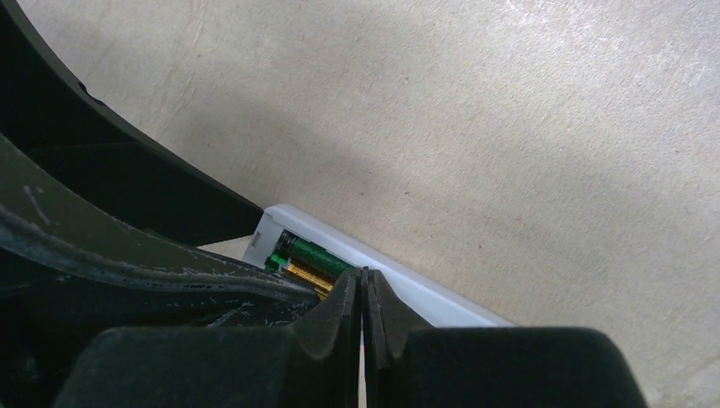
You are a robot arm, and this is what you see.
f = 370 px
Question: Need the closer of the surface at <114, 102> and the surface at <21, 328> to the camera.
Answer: the surface at <21, 328>

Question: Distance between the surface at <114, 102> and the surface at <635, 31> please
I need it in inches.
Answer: 8.9 inches

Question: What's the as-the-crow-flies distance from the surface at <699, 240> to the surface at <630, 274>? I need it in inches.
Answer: 1.1 inches

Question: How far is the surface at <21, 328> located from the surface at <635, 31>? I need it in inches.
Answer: 8.1 inches

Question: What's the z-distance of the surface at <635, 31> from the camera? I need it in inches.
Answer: 5.5 inches

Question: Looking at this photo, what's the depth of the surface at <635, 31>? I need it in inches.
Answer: 5.5 inches

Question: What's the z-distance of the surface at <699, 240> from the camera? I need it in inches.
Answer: 5.9 inches

